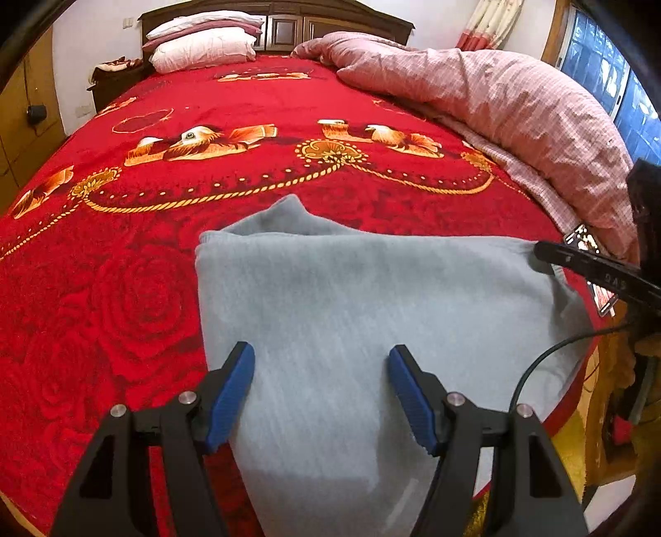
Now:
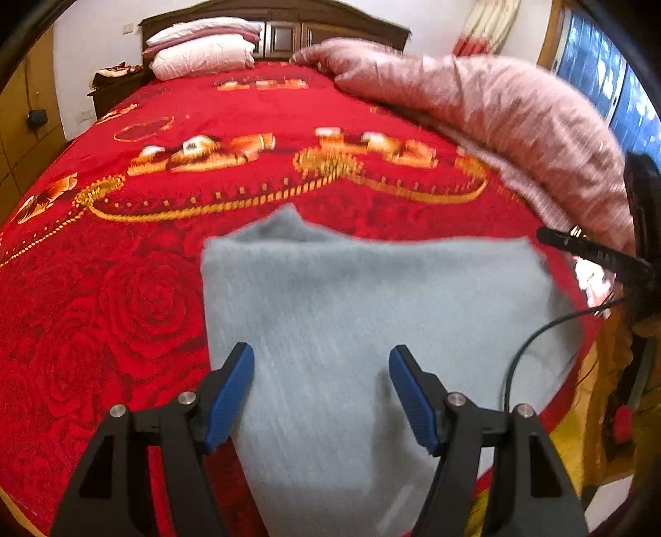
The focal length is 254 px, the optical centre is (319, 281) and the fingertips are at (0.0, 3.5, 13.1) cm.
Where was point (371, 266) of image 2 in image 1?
[375, 261]
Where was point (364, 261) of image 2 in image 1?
[369, 255]
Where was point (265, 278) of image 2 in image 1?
[264, 274]
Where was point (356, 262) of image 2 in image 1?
[360, 256]
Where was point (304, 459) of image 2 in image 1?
[304, 461]
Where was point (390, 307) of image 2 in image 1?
[393, 305]
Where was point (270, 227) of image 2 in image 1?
[271, 217]
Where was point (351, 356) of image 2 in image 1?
[354, 356]
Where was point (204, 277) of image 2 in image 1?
[199, 274]
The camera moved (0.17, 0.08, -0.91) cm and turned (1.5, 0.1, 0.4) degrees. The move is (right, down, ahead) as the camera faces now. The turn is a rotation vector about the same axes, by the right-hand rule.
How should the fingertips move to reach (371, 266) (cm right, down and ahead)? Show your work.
In image 1: (375, 261)
Lens distortion: small
With the camera's turn undone = (375, 261) rotated by (-1.5, -0.1, -0.4) degrees = (374, 267)
Disparity in x = 374 − 371 = 3 px, too small to triangulate
Depth by eye ≈ 16.8 cm
Right of the camera = (x − centre x) × depth ÷ focal length = (371 − 319) × 16.8 ÷ 254 = 3.4 cm
Down from the camera = (y − centre y) × depth ÷ focal length = (266 − 281) × 16.8 ÷ 254 = -1.0 cm
From the fingertips = (right, down, depth) − fingertips = (3.4, -1.0, 16.8) − (0.0, 3.5, 13.1) = (3.4, -4.5, 3.7) cm
Between the fingers? no
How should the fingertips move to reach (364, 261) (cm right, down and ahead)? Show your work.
In image 1: (369, 255)
Lens distortion: small
With the camera's turn undone = (369, 255) rotated by (-1.5, -0.1, -0.4) degrees = (368, 261)
Disparity in x = 368 − 364 = 4 px, too small to triangulate
Depth by eye ≈ 16.9 cm
Right of the camera = (x − centre x) × depth ÷ focal length = (364 − 319) × 16.9 ÷ 254 = 3.0 cm
Down from the camera = (y − centre y) × depth ÷ focal length = (261 − 281) × 16.9 ÷ 254 = -1.3 cm
From the fingertips = (right, down, depth) − fingertips = (3.0, -1.3, 16.9) − (0.0, 3.5, 13.1) = (3.0, -4.8, 3.8) cm
Between the fingers? no
